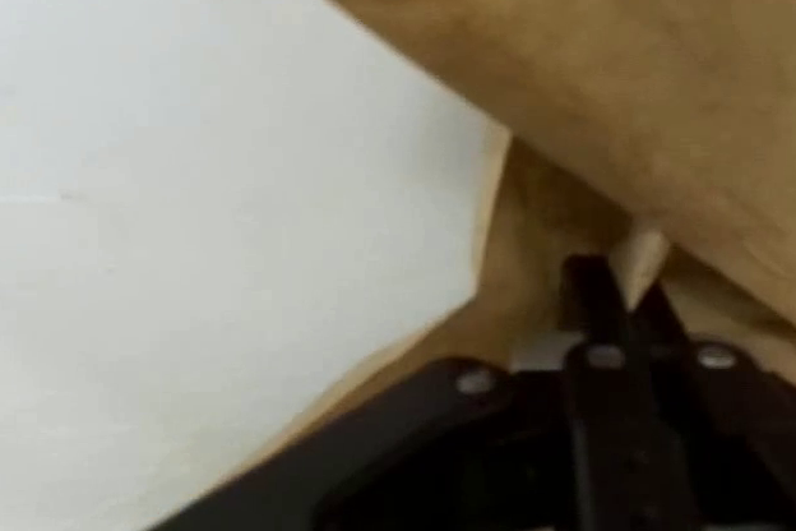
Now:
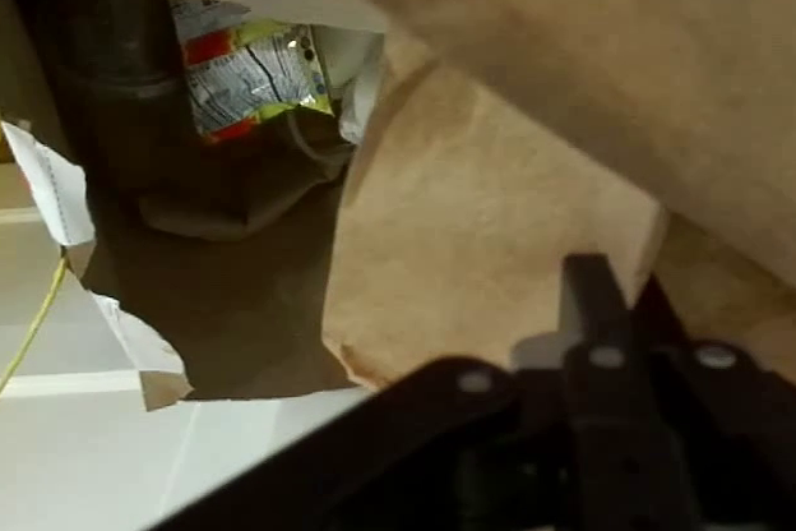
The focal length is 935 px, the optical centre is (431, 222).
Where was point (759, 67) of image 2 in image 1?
moved
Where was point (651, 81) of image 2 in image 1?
moved
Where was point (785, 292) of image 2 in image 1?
moved
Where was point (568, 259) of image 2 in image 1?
moved
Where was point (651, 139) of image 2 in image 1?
moved
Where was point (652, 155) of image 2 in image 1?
moved
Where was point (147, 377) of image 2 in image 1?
out of view
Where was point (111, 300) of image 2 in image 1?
out of view
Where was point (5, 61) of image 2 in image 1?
out of view
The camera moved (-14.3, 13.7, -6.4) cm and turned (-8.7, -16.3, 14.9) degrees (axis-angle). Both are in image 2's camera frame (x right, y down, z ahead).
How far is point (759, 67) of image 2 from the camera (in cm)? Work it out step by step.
In image 1: it moved, so can't triangulate
Depth ≈ 14.4 cm
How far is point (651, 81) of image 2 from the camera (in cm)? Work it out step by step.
In image 1: it moved, so can't triangulate
Depth ≈ 14.1 cm
